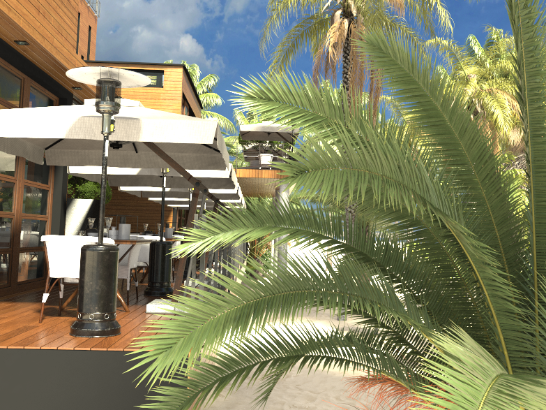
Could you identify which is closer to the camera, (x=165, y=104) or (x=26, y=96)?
(x=26, y=96)

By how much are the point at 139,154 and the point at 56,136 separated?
242 centimetres

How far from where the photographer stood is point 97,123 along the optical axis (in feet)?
18.6

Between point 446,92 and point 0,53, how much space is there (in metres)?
5.19

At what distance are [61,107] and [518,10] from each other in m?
4.39

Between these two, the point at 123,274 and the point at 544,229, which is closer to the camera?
the point at 544,229

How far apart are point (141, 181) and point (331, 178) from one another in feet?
29.6

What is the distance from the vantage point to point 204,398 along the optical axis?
374 centimetres

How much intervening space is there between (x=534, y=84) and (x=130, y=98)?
21.0 meters

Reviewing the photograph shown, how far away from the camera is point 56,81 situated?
8947 mm

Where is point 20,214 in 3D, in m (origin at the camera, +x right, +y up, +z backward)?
(-3.30, -0.13, -8.14)

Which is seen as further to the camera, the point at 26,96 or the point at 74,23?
the point at 74,23

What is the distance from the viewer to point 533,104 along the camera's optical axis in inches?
133

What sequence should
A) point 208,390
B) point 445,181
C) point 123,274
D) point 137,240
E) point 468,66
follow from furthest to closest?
point 468,66 → point 123,274 → point 137,240 → point 445,181 → point 208,390

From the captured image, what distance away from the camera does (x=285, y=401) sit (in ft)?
33.5

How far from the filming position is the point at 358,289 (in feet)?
11.9

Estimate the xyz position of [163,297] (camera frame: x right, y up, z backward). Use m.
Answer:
(-1.42, -1.20, -8.07)

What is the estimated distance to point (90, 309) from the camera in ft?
16.3

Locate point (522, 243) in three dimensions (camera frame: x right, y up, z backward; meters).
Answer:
(1.71, -0.26, -4.23)

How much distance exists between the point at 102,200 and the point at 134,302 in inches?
104

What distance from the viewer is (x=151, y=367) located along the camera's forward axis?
304 cm

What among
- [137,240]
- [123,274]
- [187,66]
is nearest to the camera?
[137,240]

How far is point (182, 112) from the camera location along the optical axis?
80.2 ft
